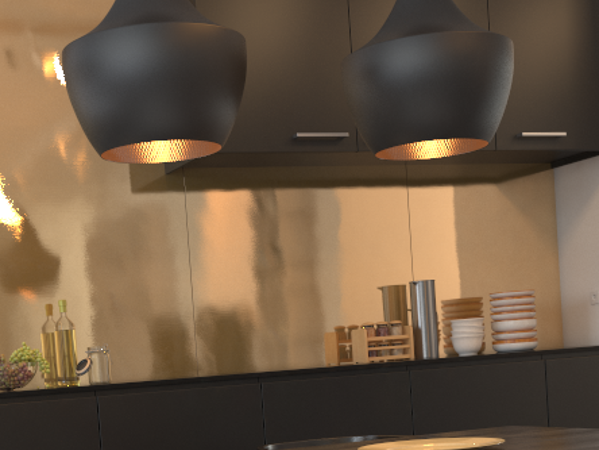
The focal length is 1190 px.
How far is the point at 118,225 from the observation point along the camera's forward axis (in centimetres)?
494

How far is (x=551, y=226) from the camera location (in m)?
5.88

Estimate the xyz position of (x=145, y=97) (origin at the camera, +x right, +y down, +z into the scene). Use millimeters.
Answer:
(-323, -261, 2548)

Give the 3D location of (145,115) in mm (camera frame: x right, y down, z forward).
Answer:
(-325, -227, 2559)

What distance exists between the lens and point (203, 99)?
259cm

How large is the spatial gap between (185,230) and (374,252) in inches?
35.5

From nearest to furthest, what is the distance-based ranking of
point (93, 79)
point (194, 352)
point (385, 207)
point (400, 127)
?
point (93, 79) < point (400, 127) < point (194, 352) < point (385, 207)

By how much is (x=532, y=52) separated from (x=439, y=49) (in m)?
2.61

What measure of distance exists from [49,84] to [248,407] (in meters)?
1.58

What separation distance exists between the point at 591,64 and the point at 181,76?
330 cm

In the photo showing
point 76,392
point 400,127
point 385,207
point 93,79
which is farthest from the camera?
point 385,207

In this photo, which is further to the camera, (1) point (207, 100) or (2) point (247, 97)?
(2) point (247, 97)

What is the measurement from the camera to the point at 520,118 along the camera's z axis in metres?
5.28

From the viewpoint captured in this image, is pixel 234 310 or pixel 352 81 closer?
pixel 352 81

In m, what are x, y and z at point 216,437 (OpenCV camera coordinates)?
(-0.30, 0.76, 4.26)

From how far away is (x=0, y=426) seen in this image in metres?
3.93

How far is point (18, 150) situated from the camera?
4.80 metres

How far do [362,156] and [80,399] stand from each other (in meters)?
1.77

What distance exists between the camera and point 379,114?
9.55 ft

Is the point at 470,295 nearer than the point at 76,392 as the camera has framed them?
No

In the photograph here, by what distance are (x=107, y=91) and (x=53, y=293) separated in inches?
92.9

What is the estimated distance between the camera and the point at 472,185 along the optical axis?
5713 millimetres

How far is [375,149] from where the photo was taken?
299cm
